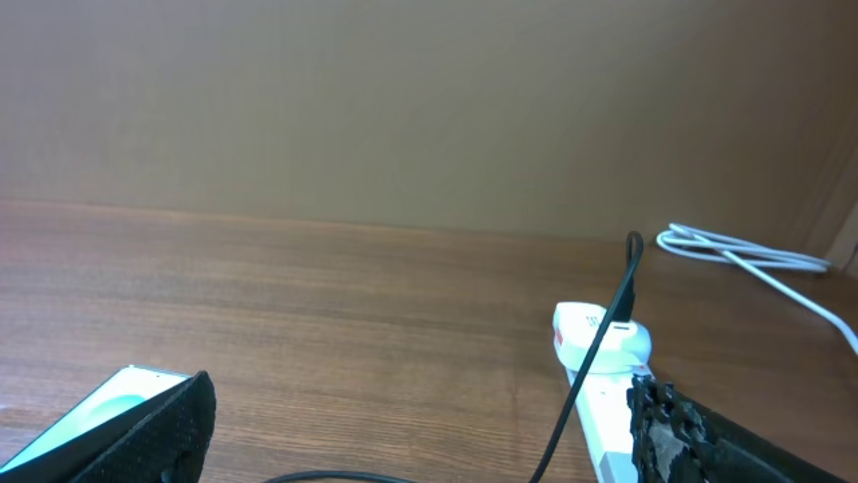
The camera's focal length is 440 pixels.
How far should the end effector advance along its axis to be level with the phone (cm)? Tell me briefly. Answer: 18.4 cm in the pointing direction.
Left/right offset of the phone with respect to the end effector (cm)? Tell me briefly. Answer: Something like 22.2 cm left.
